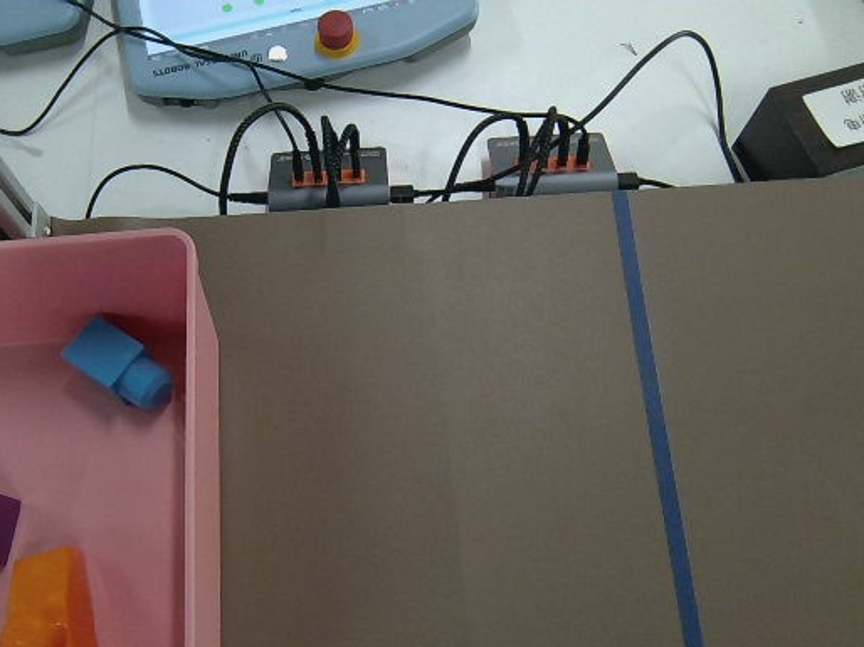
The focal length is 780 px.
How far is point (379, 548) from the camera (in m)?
0.43
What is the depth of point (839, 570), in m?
0.42
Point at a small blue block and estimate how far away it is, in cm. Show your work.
Location: (101, 352)
Endpoints: (77, 334), (171, 397)
Apparent span = √((171 - 77)² + (397 - 334)²) = 113 px
Real span ≈ 6.4 cm
Depth = focal length · real span / apparent span = 780 · 6.4 / 113 = 44.2 cm
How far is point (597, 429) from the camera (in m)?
0.45
